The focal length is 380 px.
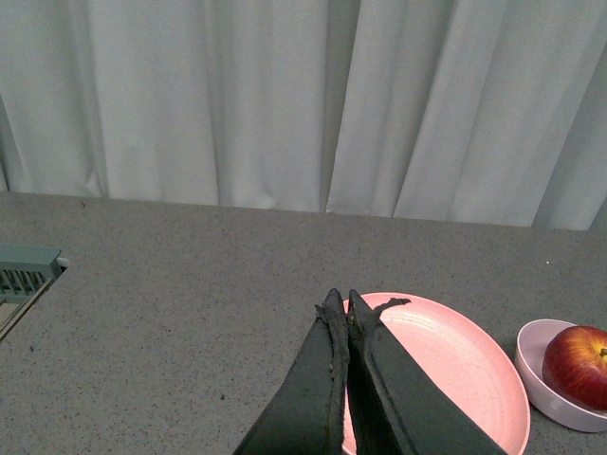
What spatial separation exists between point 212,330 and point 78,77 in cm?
45.8

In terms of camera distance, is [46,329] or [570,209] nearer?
[46,329]

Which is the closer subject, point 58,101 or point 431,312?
point 431,312

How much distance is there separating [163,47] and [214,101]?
102mm

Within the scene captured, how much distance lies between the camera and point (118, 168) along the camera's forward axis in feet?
2.158

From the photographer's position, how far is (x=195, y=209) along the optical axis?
678 mm

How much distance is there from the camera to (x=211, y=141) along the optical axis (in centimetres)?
62.8

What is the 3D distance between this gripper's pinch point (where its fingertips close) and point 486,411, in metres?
0.365

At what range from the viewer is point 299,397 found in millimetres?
64

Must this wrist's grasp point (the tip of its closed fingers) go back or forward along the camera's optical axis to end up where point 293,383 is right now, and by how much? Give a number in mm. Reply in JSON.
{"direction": "back", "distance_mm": 35}

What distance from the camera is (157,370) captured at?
0.400 m

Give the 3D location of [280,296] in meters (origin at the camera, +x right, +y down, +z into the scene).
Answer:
(-0.030, 0.084, 0.507)

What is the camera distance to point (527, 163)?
2.094ft

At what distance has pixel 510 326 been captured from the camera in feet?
1.612

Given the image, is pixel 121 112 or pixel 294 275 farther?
pixel 121 112

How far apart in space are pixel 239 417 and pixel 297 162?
41.3cm

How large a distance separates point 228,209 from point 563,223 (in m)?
0.634

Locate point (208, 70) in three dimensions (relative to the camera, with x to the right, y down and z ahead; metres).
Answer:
(-0.143, -0.246, 0.570)

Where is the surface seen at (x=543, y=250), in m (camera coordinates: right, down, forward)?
(0.416, 0.030, 0.648)

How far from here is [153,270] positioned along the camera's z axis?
1.752ft

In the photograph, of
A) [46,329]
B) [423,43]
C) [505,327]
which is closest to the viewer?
[46,329]

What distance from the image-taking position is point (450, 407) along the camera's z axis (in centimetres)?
6.3

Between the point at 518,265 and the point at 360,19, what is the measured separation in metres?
0.446

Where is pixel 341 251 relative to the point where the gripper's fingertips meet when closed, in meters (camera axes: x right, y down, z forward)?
(0.052, 0.011, 0.500)

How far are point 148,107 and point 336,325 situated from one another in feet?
2.008

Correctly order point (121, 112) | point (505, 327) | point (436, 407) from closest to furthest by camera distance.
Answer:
point (436, 407) < point (505, 327) < point (121, 112)

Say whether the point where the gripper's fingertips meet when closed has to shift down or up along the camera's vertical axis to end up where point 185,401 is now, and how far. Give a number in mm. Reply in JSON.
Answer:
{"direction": "down", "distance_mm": 149}
